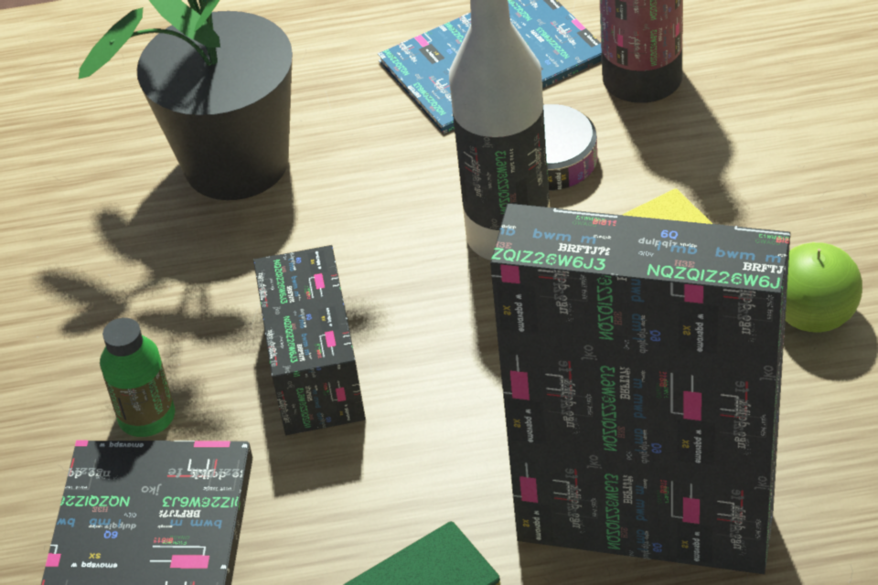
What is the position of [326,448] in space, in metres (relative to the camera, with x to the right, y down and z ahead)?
(-0.091, 0.127, 1.644)

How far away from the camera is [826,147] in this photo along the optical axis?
1830mm

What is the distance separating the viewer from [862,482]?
5.172ft

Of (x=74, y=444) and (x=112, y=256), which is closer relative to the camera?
(x=74, y=444)

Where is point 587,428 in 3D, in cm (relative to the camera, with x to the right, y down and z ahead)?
(10.6, 9.7, 144.2)

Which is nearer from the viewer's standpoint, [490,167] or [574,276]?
[574,276]

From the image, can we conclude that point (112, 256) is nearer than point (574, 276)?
No

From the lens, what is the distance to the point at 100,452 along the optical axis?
163.3 centimetres

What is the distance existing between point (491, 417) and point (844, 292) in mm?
303

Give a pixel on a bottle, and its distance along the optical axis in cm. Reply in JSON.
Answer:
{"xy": [135, 379], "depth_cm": 161.7}

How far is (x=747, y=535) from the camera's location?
1494 millimetres

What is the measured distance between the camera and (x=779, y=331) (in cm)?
132.9

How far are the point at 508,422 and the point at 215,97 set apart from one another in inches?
18.42

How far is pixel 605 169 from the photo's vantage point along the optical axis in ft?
6.022

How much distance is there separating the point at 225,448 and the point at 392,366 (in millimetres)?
163

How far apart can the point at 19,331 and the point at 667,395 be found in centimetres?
63.9

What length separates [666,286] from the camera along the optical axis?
131.4 cm

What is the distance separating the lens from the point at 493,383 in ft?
5.498
